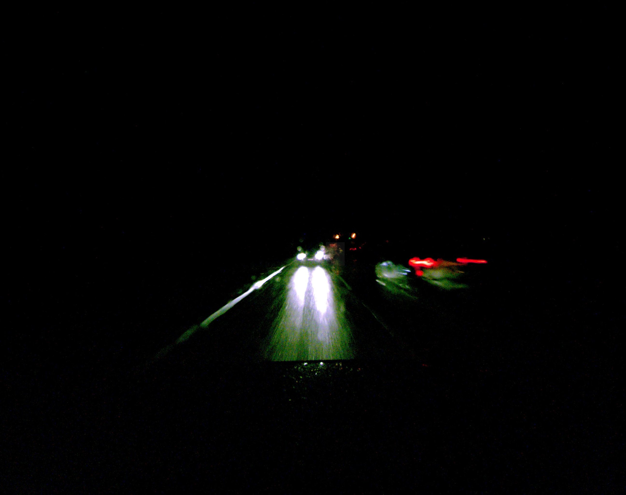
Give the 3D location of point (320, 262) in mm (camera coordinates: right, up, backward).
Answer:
(633, -1285, -21899)

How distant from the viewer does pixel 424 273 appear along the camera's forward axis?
5256 millimetres

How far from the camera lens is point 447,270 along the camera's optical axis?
4.73 metres

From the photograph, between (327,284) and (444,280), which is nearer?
(444,280)

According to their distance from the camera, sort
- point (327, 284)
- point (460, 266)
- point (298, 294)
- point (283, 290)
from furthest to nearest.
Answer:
point (327, 284), point (283, 290), point (298, 294), point (460, 266)

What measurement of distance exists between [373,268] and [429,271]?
1143 centimetres

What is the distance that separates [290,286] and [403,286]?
4.81m

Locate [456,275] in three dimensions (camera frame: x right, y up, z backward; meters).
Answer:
(3.01, -0.54, -4.65)

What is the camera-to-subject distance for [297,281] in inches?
428

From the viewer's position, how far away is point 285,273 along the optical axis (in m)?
14.4

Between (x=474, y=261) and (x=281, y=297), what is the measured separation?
562 centimetres

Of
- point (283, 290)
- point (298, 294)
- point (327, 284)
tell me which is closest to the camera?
point (298, 294)

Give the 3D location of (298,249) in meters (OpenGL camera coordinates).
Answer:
(-3.42, 0.09, -46.90)

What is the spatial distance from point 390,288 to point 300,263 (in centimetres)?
1621

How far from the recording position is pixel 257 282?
9792 millimetres

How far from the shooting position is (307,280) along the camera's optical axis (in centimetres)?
1112

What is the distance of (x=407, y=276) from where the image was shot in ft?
20.6

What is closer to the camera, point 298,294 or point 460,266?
point 460,266

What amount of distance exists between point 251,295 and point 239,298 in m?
0.96

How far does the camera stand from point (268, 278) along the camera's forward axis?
1153cm

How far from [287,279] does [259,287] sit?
7.90 ft

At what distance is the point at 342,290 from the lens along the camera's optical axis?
8.51m
